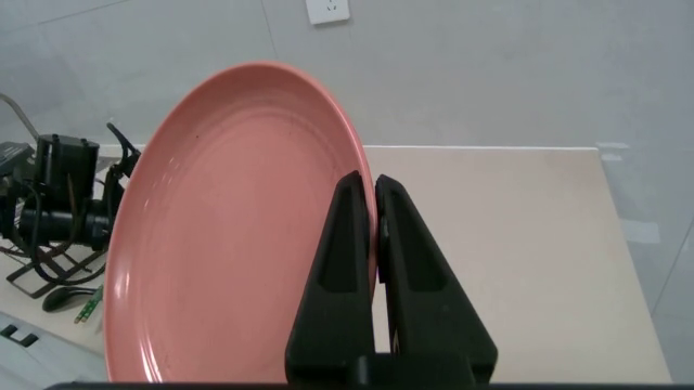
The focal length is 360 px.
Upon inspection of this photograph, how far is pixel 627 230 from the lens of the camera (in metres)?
0.67

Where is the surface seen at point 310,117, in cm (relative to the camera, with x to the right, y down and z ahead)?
(-1.4, -3.4, 15.5)

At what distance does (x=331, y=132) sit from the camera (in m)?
0.14

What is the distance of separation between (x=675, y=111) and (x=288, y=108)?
65.8cm

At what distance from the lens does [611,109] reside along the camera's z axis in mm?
568

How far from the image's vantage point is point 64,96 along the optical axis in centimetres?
119.5

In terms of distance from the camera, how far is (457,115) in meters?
0.68

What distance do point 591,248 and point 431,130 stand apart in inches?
14.68

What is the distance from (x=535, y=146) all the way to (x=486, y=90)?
0.14 m

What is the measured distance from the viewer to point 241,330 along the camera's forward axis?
15.3 cm

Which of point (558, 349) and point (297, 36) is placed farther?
point (297, 36)

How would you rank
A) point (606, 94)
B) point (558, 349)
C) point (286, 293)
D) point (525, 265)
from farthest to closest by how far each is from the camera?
1. point (606, 94)
2. point (525, 265)
3. point (558, 349)
4. point (286, 293)

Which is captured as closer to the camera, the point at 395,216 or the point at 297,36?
the point at 395,216

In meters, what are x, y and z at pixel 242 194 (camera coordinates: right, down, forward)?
(-0.049, 0.000, 0.174)

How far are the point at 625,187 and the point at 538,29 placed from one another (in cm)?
32.8

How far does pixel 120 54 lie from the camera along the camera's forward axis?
3.127ft

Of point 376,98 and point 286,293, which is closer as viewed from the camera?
point 286,293

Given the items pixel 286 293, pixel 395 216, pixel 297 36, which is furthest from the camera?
pixel 297 36

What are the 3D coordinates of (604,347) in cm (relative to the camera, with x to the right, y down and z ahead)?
(24.9, 14.5, 33.0)

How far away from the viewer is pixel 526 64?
580mm

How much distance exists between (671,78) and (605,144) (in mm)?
126

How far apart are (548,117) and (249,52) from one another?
0.62 meters

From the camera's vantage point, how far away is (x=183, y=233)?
188 mm
